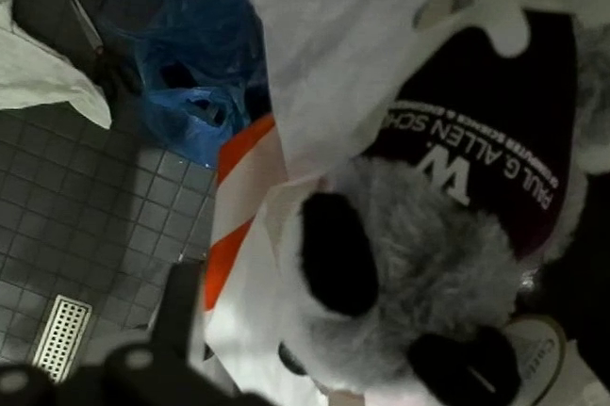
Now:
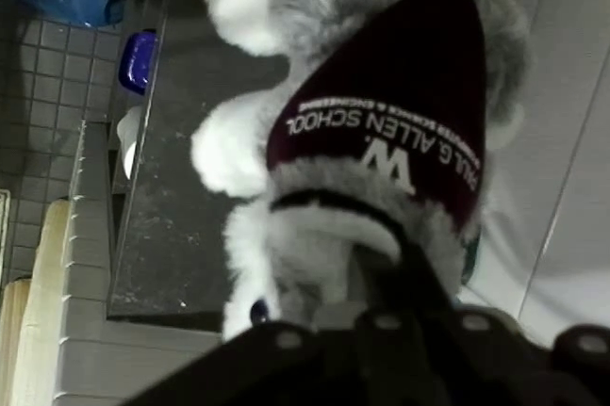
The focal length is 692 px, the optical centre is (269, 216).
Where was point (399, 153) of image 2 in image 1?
moved
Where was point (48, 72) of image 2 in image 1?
[158, 200]
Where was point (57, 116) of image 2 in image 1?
[157, 244]
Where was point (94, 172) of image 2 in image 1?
hidden
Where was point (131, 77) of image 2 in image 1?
hidden
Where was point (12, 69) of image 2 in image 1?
[124, 190]
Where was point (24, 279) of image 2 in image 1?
hidden
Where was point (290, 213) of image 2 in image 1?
moved
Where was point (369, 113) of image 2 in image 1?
moved
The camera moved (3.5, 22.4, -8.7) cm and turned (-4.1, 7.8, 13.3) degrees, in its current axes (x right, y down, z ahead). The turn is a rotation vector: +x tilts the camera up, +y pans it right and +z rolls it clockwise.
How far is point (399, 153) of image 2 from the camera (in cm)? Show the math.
Same point in image 1: it moved, so can't triangulate
Estimated depth ≈ 16.4 cm
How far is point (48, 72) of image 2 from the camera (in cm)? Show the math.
Same point in image 1: (158, 200)
Lens distortion: small
Without the rotation = (158, 200) rotated by (4.1, -7.8, -13.3) degrees = (52, 187)
Disparity in y = 187 - 72 = 115 px
Pixels from centre = 187 - 216 = -29 px
Depth = (focal length · move down - pixels from centre · move ahead) / disparity = (692 · 22.4 - (-29) · (-8.7)) / 115 = (15500.8 - 252.3) / 115 = 15248.5 / 115 = 132.6 cm
